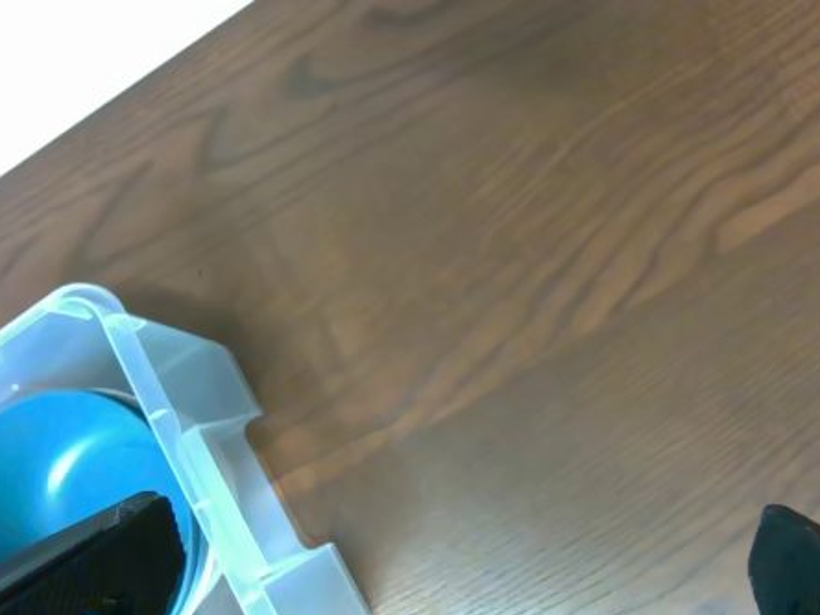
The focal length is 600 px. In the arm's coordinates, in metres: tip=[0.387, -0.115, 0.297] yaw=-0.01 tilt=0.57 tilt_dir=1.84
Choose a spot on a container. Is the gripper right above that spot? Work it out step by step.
Container: pixel (194, 470)
Where the gripper would land: (540, 438)
Gap right in the picture ≈ -0.171 m
Gap up in the picture ≈ -0.013 m
Picture right, in the arm's axes = (cos(yaw), sin(yaw)) = (cos(-0.01), sin(-0.01)) = (1.000, -0.010)
Picture up, in the arm's axes = (-sin(yaw), cos(yaw)) = (0.010, 1.000)
Move = gap right × picture right + gap up × picture up = -0.171 × (1.000, -0.010) + (-0.013) × (0.010, 1.000) = (-0.171, -0.011) m
Target = tip + move = (0.387, -0.115) + (-0.171, -0.011) = (0.216, -0.126) m
Distance to move = √((-0.171)² + (-0.011)²) = 0.171 m
Lined up (within 0.02 m)? 0.171 ≥ 0.02, so no
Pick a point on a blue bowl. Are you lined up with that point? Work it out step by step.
Blue bowl: pixel (28, 490)
Where the gripper would land: (540, 438)
Gap right in the picture ≈ -0.325 m
Gap up in the picture ≈ -0.035 m
Picture right, in the arm's axes = (cos(yaw), sin(yaw)) = (cos(-0.01), sin(-0.01)) = (1.000, -0.010)
Picture up, in the arm's axes = (-sin(yaw), cos(yaw)) = (0.010, 1.000)
Move = gap right × picture right + gap up × picture up = -0.325 × (1.000, -0.010) + (-0.035) × (0.010, 1.000) = (-0.325, -0.032) m
Target = tip + move = (0.387, -0.115) + (-0.325, -0.032) = (0.062, -0.147) m
Distance to move = √((-0.325)² + (-0.032)²) = 0.327 m
Lined up (within 0.02 m)? 0.327 ≥ 0.02, so no
